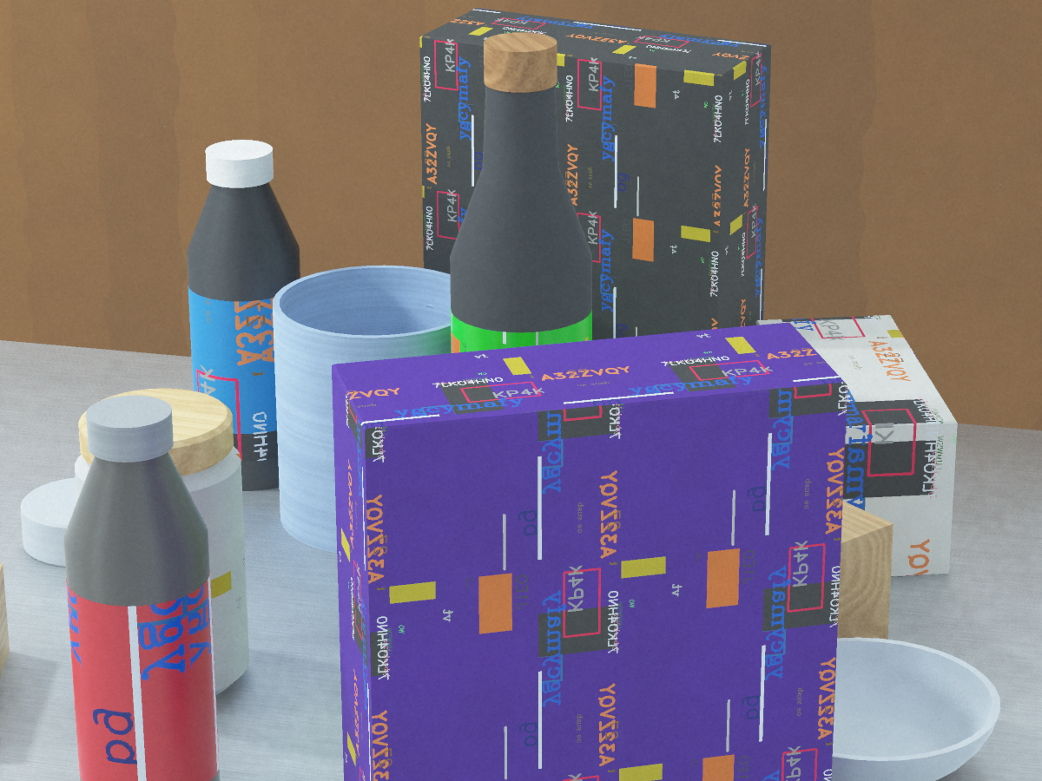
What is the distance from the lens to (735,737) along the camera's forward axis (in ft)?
3.320

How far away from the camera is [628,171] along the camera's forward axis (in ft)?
4.340

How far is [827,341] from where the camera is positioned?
4.401ft

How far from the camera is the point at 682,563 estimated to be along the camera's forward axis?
3.223 feet

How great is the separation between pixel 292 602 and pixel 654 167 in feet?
0.824

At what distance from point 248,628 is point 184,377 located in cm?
28.6

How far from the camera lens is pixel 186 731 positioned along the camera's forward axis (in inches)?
42.16

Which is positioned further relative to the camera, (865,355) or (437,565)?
(865,355)

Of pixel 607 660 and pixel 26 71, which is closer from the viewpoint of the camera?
pixel 607 660

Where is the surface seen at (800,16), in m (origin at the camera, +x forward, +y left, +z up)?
(1.634, -0.153, 0.206)

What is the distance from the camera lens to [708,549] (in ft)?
3.224

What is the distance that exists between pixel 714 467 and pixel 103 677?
9.51 inches

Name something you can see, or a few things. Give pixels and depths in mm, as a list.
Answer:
- bowl (906,712): 1152 mm

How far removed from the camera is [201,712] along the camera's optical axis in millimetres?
1074

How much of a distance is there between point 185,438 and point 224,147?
23.9cm

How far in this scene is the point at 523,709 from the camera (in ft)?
3.242

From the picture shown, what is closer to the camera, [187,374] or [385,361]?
[385,361]

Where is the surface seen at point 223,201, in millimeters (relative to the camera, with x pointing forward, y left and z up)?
(1327, 133, 84)
